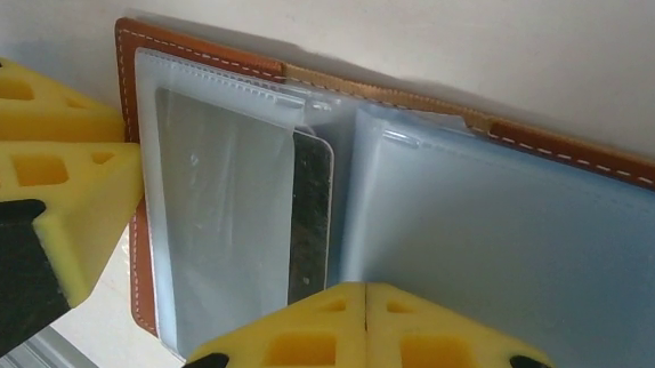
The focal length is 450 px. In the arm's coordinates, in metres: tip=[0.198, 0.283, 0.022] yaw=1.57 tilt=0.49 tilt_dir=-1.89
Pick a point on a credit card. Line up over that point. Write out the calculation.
Credit card: pixel (309, 214)
Spot straight below the gripper: (389, 277)
Gap right in the image ≈ -0.015 m
Gap up in the image ≈ 0.016 m
Image right, in the arm's axes = (cos(yaw), sin(yaw)) = (cos(1.57), sin(1.57)) = (0.001, 1.000)
Image up, in the arm's axes = (-sin(yaw), cos(yaw)) = (-1.000, 0.001)
Move = gap right · image right + gap up · image up = -0.015 · (0.001, 1.000) + 0.016 · (-1.000, 0.001) = (-0.016, -0.015) m
Target = tip + move = (0.198, 0.283) + (-0.016, -0.015) = (0.182, 0.268) m
Distance to move = √((-0.016)² + (-0.015)²) = 0.022 m
Lined up before the move (within 0.02 m)? 0.022 ≥ 0.02, so no
